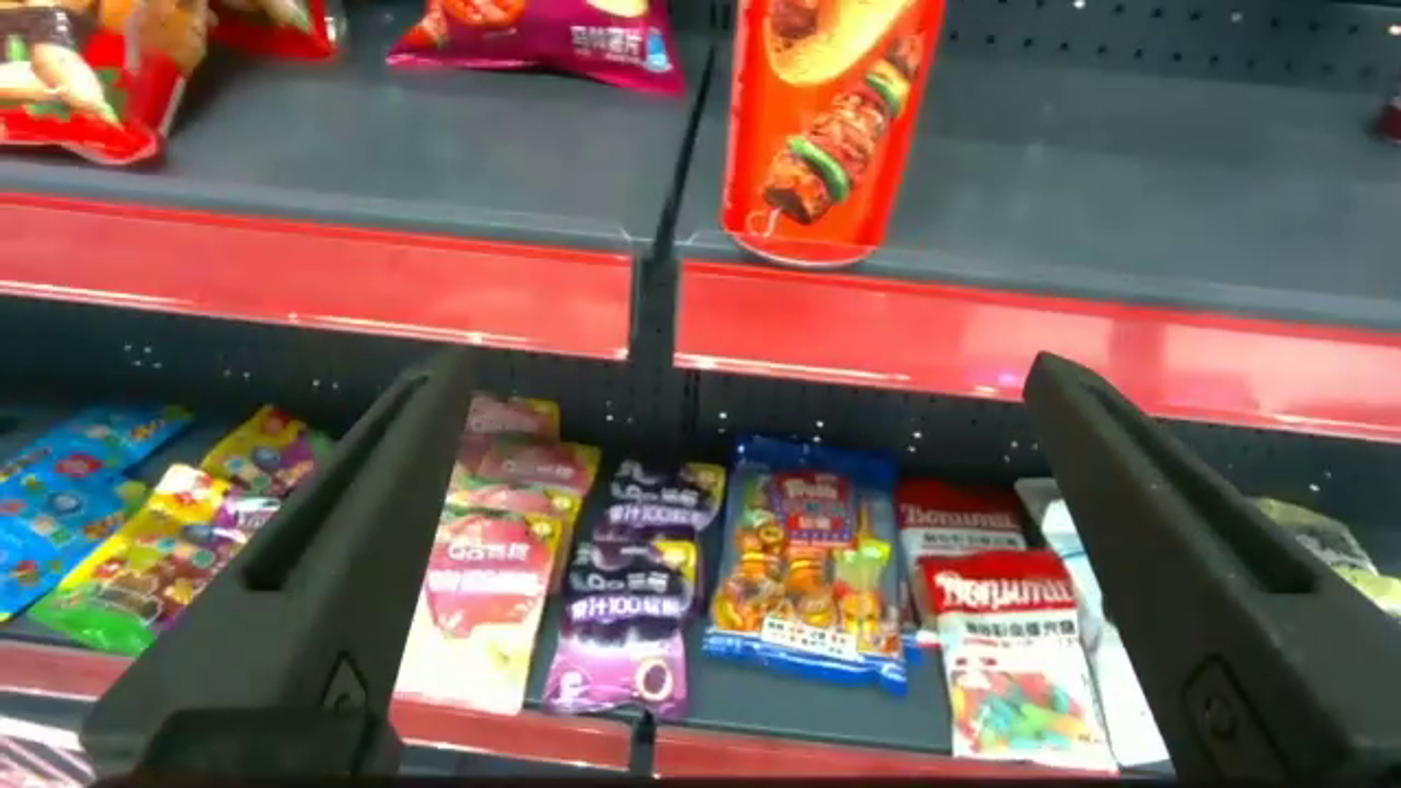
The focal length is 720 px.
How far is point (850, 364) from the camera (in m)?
0.264
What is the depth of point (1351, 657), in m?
0.071
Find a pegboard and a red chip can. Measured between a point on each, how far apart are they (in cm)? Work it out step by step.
Pegboard: pixel (1292, 42), depth ~ 46.2 cm
Red chip can: pixel (835, 55), depth ~ 21.3 cm
Difference in the image plane ~ 37.2 cm
Depth difference = 46.2 - 21.3 = 24.9 cm
Straight-line distance = sqrt(difference in the image plane**2 + depth difference**2) = sqrt(37.2**2 + 24.9**2) = 44.8 cm
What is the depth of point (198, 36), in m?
0.342
